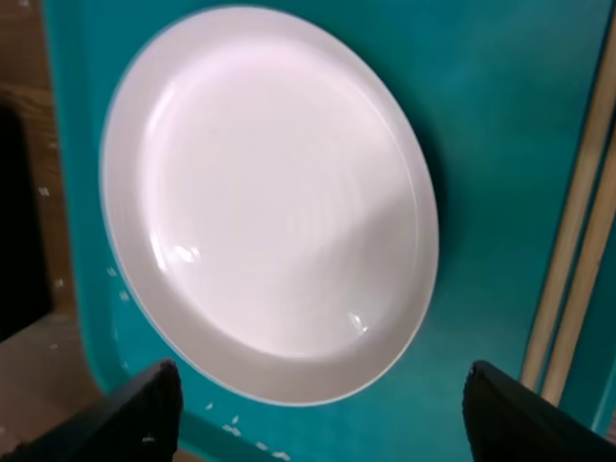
In this image, the chopsticks at (608, 196) sits on the gripper's right.
The gripper's remaining advance to be level with the chopsticks at (608, 196) is 63 millimeters.
Going by the hand-eye camera, the hand must shift toward the chopsticks at (608, 196) up.
The side of the gripper that the plate at (266, 193) is on is the left.
